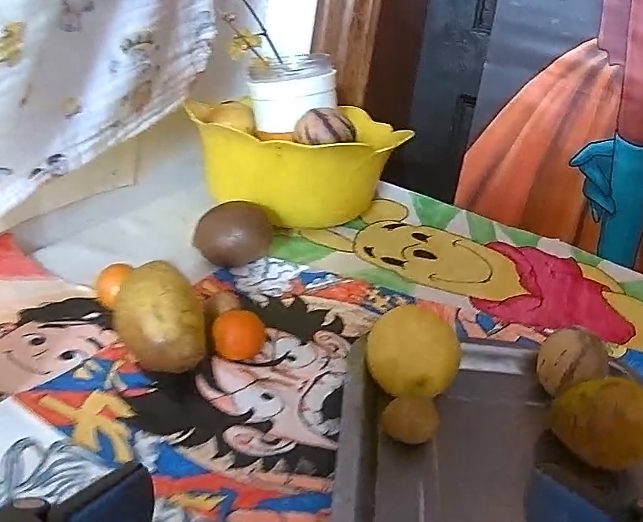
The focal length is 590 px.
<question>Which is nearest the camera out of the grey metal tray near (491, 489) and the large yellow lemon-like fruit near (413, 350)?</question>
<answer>It's the grey metal tray.</answer>
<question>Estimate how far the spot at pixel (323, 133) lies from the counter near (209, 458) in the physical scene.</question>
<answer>The distance is about 29.3 cm.</answer>
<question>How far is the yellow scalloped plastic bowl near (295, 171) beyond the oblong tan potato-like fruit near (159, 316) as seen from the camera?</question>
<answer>The yellow scalloped plastic bowl near (295, 171) sits 18.4 cm further back.</answer>
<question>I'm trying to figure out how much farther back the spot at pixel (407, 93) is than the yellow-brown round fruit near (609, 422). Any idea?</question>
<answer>I'd say 58.0 cm.</answer>
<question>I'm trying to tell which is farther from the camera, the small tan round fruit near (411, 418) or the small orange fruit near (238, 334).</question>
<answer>The more distant is the small orange fruit.</answer>
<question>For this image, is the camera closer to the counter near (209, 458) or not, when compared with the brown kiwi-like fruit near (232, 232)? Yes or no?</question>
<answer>Yes</answer>
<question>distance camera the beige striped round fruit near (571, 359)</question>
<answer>It's 32.9 cm away.</answer>
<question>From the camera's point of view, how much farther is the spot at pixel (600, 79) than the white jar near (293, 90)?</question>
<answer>Looks like 24.6 cm.</answer>
